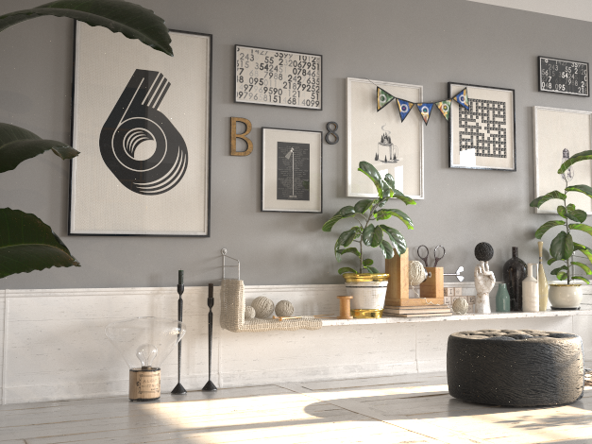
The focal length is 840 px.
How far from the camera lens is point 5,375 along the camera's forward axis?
4.60 meters

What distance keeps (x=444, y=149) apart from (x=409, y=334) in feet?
4.28

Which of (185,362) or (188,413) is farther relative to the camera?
(185,362)

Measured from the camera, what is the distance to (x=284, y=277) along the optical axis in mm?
5258

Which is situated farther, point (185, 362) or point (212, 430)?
point (185, 362)

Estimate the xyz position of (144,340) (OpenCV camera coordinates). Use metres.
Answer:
(-0.78, 0.61, 4.45)

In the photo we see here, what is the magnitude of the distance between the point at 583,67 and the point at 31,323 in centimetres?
436

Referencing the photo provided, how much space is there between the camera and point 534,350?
4.13 metres

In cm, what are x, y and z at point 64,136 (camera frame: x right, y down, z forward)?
(-129, -48, 478)

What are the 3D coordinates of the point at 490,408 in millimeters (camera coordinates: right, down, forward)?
(977, 936, 4173)

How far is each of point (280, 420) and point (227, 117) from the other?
6.60ft

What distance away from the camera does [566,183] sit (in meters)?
6.17

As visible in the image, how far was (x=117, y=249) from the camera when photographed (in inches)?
191

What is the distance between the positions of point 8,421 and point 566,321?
12.9ft

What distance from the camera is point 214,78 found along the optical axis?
513cm

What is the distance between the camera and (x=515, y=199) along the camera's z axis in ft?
19.7

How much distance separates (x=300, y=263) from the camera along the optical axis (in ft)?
17.4

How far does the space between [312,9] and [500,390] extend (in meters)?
2.72

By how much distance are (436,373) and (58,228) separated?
256cm

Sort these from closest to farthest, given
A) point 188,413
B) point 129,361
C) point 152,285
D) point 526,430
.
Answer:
point 526,430 < point 188,413 < point 129,361 < point 152,285

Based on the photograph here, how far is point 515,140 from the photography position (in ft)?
19.6

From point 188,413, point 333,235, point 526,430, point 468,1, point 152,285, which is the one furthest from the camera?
point 468,1
